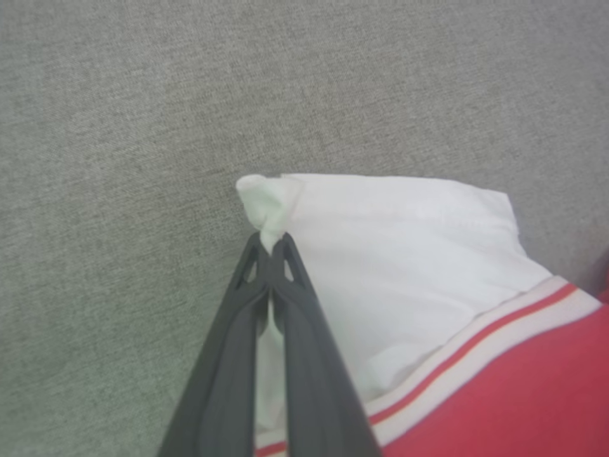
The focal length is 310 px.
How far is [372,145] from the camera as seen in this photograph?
15.2 centimetres

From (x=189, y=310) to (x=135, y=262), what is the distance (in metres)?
0.030

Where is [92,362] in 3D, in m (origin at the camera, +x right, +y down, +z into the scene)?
(-0.083, 0.053, 0.116)

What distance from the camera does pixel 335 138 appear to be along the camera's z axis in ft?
0.490

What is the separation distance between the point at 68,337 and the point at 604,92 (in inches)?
12.48

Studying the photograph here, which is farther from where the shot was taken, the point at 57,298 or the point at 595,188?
the point at 595,188

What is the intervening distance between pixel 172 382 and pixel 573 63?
281mm

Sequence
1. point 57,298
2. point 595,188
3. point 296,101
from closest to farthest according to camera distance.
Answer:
point 57,298, point 296,101, point 595,188

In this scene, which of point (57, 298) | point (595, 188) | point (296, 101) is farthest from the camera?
point (595, 188)

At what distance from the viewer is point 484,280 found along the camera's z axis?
141mm

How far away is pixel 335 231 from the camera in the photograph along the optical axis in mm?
136

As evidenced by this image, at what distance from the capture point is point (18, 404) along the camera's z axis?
10.8 cm

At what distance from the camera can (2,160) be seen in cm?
11.8

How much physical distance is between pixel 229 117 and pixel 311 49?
0.057 metres

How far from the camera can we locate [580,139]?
18.3 cm

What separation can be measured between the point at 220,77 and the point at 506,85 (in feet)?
0.514

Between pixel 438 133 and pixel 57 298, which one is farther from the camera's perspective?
pixel 438 133

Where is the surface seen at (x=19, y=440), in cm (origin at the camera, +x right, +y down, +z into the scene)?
(-10.8, 8.1, 10.7)

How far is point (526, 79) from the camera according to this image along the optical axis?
18.0 centimetres

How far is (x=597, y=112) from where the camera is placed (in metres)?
0.189

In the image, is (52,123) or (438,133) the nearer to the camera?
(52,123)

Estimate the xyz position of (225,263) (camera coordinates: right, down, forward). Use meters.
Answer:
(-0.034, 0.015, 0.131)

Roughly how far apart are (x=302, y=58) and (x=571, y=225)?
6.65 inches
